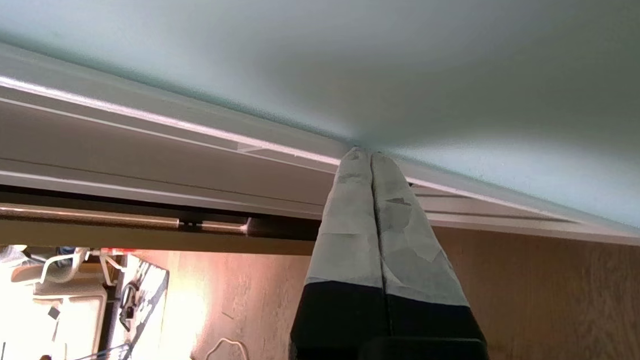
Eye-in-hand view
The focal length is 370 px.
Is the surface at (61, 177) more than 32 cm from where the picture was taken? Yes
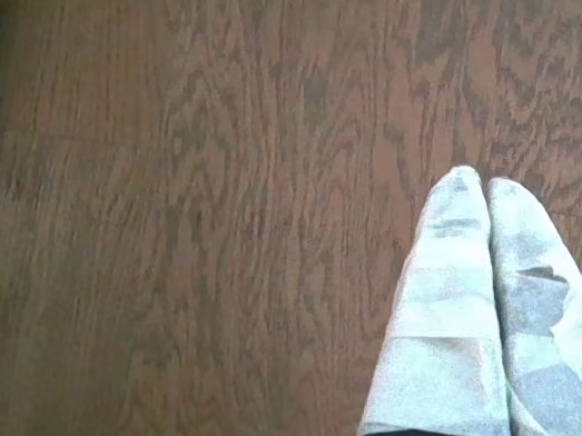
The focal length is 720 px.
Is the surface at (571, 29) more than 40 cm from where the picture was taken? Yes
